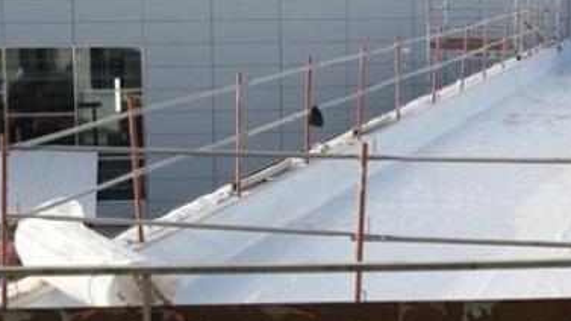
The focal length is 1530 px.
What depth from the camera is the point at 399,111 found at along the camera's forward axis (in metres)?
19.5

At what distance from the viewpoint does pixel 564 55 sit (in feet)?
92.8

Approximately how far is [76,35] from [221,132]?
132 inches

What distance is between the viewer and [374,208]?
14.0m

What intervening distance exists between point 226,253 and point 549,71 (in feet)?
47.9

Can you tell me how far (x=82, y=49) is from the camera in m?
29.4

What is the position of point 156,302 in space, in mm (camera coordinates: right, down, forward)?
(-776, 856, 9242)

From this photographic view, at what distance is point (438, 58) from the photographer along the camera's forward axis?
1070 inches

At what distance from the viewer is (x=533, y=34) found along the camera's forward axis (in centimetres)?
2879

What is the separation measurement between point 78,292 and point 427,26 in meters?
19.5

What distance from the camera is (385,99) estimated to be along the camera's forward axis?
2957 centimetres

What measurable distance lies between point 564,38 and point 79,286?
2179 centimetres

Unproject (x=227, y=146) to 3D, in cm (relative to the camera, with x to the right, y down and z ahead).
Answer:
(-110, -28, 2939)

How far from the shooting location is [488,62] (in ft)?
93.6

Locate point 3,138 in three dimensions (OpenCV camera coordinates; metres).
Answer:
(-1.91, -0.15, 10.47)

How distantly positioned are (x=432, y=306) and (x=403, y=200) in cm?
725

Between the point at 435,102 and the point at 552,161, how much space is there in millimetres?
10131

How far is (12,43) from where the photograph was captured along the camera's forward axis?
96.1ft
